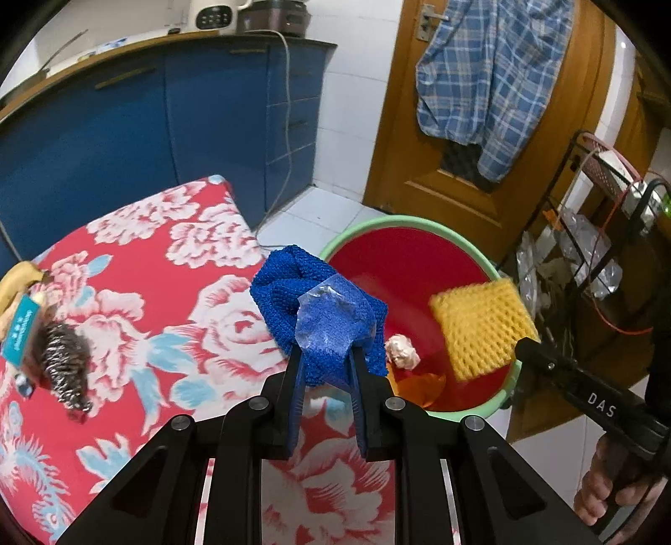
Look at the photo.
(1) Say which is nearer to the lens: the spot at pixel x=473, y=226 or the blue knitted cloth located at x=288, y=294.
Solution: blue knitted cloth located at x=288, y=294
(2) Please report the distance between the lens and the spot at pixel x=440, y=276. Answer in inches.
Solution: 13.5
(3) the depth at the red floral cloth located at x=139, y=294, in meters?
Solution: 0.185
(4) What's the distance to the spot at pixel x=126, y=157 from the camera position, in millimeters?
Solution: 393
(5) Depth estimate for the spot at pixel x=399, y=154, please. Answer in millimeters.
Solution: 994
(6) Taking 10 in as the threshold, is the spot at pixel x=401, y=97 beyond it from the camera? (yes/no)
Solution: Yes.
